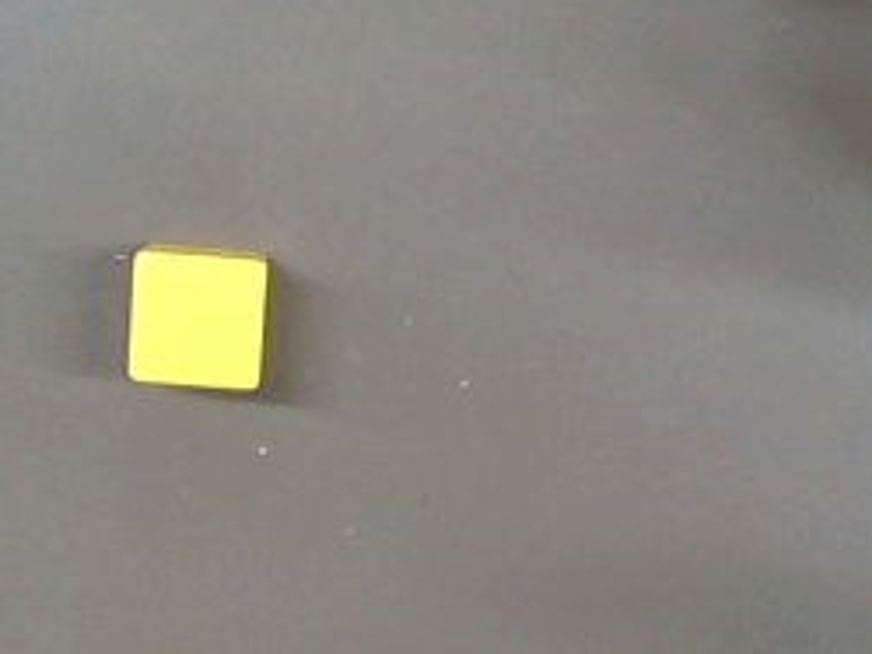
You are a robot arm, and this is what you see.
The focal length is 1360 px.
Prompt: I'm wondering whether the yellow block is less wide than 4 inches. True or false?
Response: True.

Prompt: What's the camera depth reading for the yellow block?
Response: The yellow block sits about 20.0 inches away.

